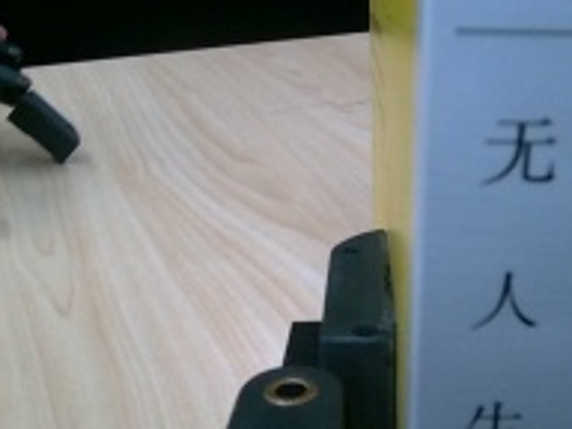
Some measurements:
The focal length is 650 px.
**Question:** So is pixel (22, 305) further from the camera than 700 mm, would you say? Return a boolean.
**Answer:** false

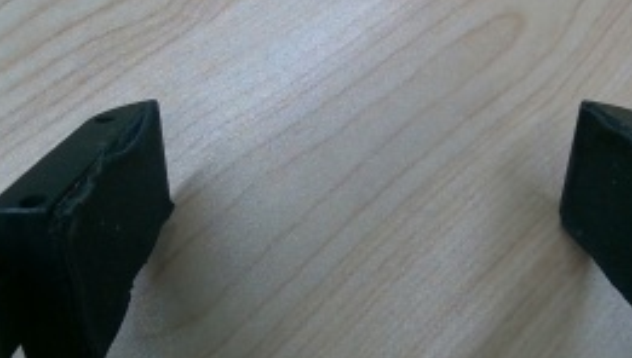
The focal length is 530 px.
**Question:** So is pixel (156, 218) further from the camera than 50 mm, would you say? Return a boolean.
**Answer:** true

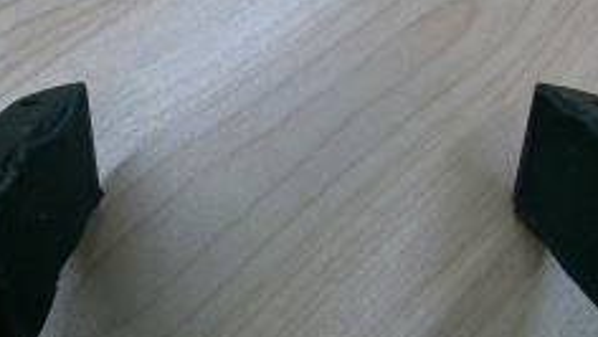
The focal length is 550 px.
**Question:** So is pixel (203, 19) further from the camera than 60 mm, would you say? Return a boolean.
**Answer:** true

